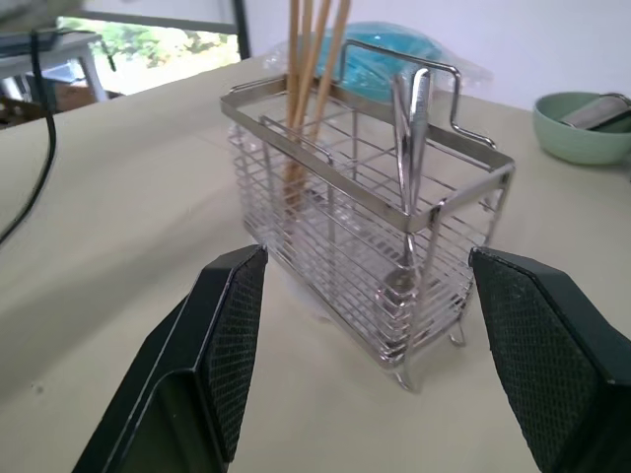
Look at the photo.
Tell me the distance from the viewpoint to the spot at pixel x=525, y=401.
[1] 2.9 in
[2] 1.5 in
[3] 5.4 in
1
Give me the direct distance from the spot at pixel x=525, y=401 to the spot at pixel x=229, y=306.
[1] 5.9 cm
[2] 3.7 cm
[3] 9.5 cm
1
